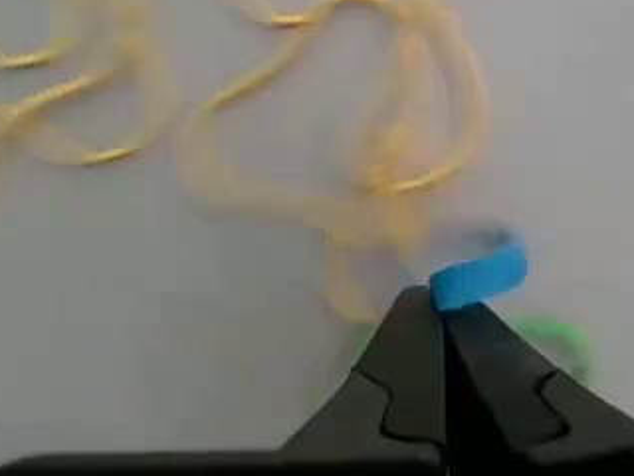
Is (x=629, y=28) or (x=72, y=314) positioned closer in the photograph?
(x=629, y=28)

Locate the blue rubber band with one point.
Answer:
[472, 278]

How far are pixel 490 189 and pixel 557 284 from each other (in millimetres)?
33

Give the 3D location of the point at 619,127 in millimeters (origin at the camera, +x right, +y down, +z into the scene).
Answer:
(85, -31, 173)

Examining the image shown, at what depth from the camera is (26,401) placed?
195 mm

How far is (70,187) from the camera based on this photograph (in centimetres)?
18.9

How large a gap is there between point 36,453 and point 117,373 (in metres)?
0.033

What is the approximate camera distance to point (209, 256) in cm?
18.7

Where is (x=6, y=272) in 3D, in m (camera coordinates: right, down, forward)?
(-0.088, 0.010, 0.193)

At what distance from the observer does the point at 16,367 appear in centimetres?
19.5

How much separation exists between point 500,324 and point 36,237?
5.84 inches

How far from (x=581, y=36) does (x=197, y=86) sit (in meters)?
0.109

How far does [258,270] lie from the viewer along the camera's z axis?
18.6 centimetres

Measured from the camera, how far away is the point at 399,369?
0.243 ft

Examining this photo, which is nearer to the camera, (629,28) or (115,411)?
(629,28)

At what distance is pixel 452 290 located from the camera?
0.099 meters

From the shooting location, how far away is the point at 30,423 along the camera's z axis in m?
0.195
